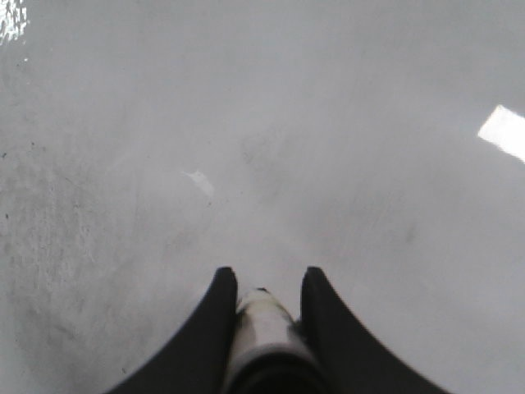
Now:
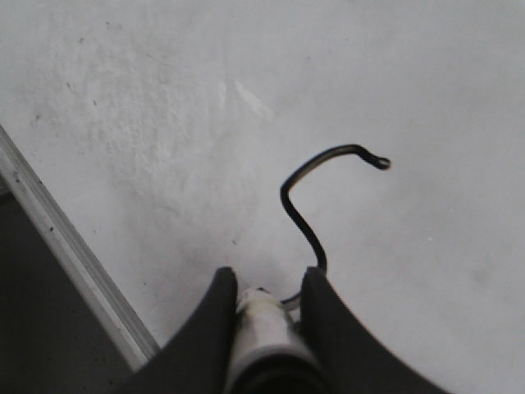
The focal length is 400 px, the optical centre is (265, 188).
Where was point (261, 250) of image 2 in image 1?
hidden
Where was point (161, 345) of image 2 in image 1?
out of view
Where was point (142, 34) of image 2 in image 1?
[64, 159]
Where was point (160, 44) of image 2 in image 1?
[79, 171]
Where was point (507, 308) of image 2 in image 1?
out of view
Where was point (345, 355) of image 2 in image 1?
on the gripper
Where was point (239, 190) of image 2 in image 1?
[135, 317]
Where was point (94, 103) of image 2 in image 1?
[6, 215]
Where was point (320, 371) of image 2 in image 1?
on the gripper
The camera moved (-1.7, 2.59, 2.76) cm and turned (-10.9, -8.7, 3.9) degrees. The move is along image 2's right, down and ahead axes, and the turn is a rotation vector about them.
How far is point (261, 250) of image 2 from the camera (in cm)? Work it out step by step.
Same point in image 1: hidden, so can't triangulate
Estimated depth ≈ 17.8 cm
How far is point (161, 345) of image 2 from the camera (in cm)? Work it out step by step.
Same point in image 1: out of view, so can't triangulate
Estimated depth ≈ 19.9 cm
